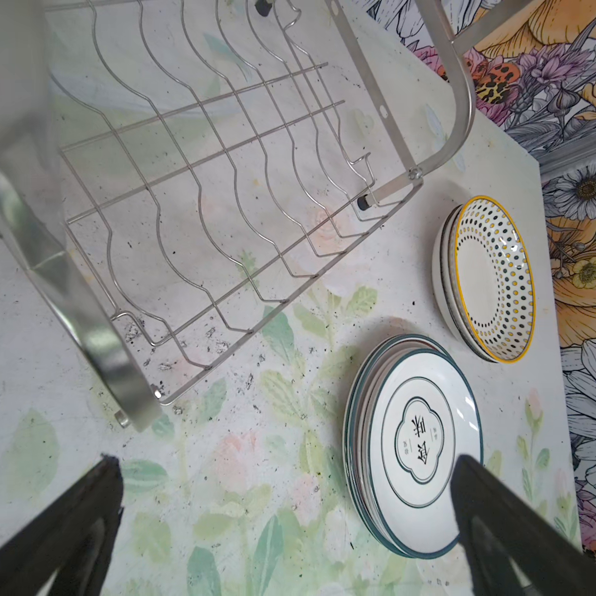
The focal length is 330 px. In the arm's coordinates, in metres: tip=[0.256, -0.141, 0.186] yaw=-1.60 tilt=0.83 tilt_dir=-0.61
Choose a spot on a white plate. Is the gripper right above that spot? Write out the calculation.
White plate: at (421, 528)
Where the gripper would land: (165, 406)
Gap right in the image ~ 0.240 m
Gap up in the image ~ -0.118 m
Image right, in the arm's axes = (cos(yaw), sin(yaw)) = (cos(-1.60), sin(-1.60)) = (-0.029, -1.000)
Image up, in the arm's axes = (-sin(yaw), cos(yaw)) = (1.000, -0.029)
Move = gap right * image right + gap up * image up = 0.240 * (-0.029, -1.000) + (-0.118) * (1.000, -0.029) = (-0.125, -0.237) m
Goal = tip + move = (0.256, -0.141) + (-0.125, -0.237) = (0.131, -0.378) m
Length of the move = sqrt((-0.125)**2 + (-0.237)**2) = 0.268 m
Lined up (within 0.02 m)? 0.268 >= 0.02, so no
